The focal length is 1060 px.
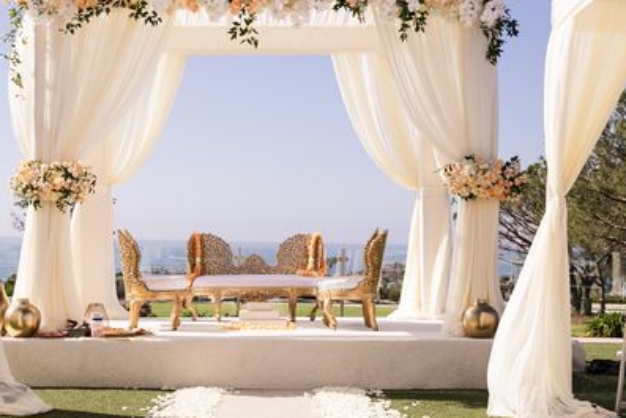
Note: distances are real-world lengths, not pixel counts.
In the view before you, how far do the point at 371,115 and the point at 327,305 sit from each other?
247 cm

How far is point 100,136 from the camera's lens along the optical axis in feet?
28.5

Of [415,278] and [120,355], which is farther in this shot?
[415,278]

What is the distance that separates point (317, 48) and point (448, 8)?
8.27 feet

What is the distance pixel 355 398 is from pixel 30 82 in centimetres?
372

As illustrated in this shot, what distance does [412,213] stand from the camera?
1148 cm

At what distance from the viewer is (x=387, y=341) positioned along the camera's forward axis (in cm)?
881

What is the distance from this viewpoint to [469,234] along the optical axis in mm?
8970

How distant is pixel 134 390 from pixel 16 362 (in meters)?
0.99

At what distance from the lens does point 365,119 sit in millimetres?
11699

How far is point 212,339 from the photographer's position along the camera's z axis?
8757 millimetres

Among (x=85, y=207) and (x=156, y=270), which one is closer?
(x=85, y=207)

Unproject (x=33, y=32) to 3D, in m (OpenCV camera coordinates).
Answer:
(-2.33, -1.47, 8.73)

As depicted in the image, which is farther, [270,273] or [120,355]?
[270,273]

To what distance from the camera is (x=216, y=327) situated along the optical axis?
10303 mm

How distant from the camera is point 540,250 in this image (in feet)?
24.0

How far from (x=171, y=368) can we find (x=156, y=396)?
55cm

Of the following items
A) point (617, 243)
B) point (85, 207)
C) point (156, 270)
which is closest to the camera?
point (85, 207)

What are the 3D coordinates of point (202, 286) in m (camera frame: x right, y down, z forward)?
(-1.09, 0.76, 10.49)

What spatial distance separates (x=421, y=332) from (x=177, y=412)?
121 inches

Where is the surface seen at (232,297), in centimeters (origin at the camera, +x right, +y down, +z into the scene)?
(-82, 90, 1081)

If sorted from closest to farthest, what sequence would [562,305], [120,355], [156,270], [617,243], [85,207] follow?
[562,305], [120,355], [85,207], [156,270], [617,243]

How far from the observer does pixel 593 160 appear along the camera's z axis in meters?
22.0
